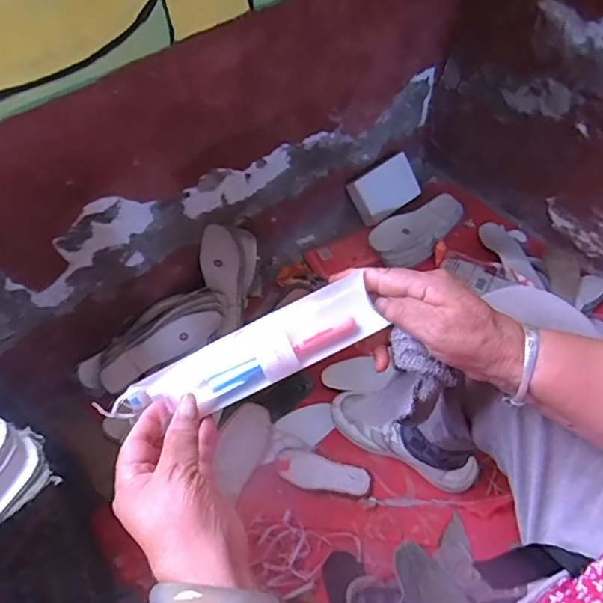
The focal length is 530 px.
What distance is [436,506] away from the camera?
817mm

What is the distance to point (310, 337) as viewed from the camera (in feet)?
1.259

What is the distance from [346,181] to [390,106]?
0.575ft

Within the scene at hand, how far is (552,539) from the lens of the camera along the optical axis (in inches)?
17.63

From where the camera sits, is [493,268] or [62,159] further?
[493,268]

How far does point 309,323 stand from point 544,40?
0.811 metres

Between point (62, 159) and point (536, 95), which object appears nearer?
point (62, 159)

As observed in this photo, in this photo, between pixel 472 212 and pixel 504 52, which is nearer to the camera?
pixel 504 52

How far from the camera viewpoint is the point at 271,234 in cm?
107.4

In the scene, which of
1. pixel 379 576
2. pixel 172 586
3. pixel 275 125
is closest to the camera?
pixel 172 586

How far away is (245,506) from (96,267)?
1.423 feet

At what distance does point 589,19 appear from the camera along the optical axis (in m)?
0.831

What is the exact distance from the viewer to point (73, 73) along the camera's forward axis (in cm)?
61.4

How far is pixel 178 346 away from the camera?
3.075 feet

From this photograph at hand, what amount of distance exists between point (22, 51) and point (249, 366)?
0.431 m

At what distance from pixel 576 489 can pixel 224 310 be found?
66.4 cm

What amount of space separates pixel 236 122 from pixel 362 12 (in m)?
0.285

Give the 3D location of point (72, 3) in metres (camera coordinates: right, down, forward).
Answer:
(-0.242, -0.315, 0.559)

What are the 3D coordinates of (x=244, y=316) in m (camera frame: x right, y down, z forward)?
(-0.114, 0.031, 1.051)

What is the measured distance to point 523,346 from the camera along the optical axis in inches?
14.43

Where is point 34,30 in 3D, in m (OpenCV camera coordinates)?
(-0.275, -0.280, 0.545)

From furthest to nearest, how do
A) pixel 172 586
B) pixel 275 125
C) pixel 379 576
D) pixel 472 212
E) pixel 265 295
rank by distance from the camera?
pixel 472 212, pixel 265 295, pixel 275 125, pixel 379 576, pixel 172 586

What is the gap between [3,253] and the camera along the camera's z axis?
68.4 cm
